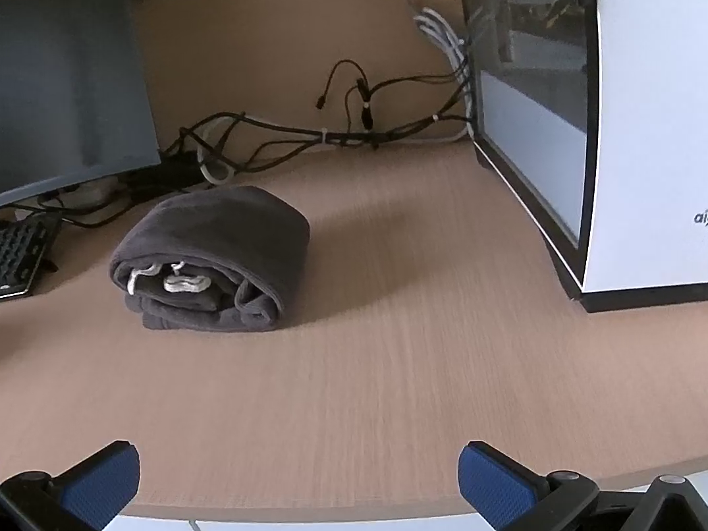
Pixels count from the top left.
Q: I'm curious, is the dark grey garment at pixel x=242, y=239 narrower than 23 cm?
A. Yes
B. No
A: A. Yes
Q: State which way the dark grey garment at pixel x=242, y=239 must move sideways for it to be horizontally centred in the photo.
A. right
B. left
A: A. right
